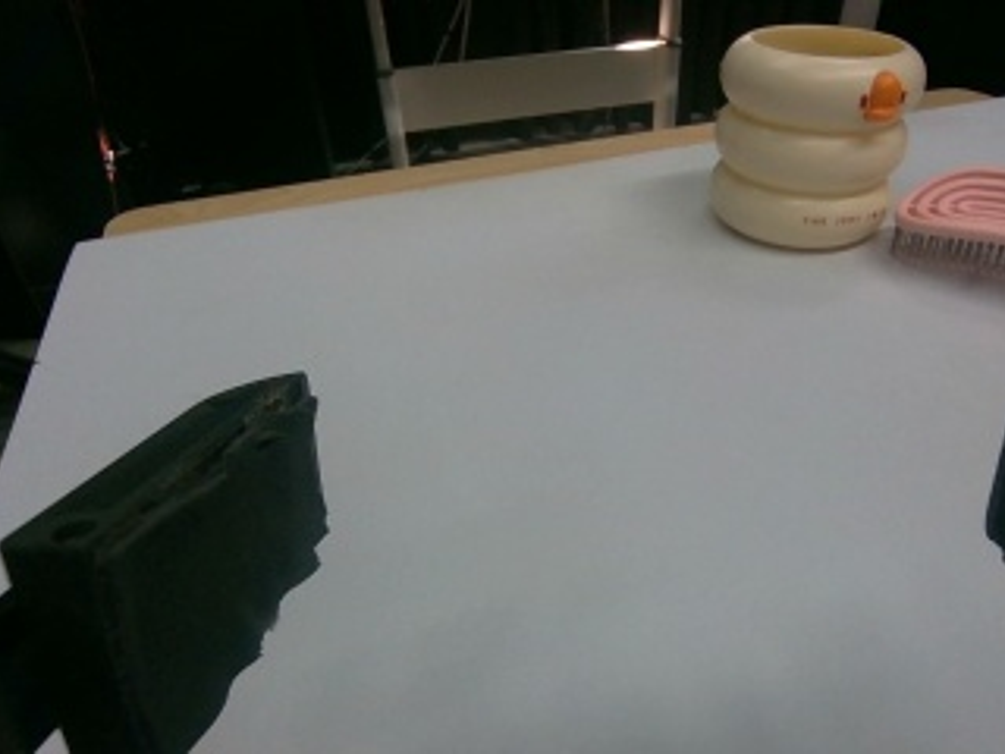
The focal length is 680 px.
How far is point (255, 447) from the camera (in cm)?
7.2
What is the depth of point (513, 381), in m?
0.284
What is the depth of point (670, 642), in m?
0.190
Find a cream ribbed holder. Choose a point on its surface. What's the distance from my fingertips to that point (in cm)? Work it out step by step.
Where the fingertips would meet: pixel (648, 423), depth ≈ 11.4 cm
Cream ribbed holder: pixel (818, 83), depth ≈ 32.2 cm
Ahead = object depth − fingertip depth = 32.2 − 11.4 = 20.8 cm
Right of the fingertips ≈ 9.8 cm
Down from the fingertips ≈ -14.7 cm
Distance = √(ahead² + right² + down²) = √(20.8² + 9.8² + (-14.7)²) = 27.3 cm
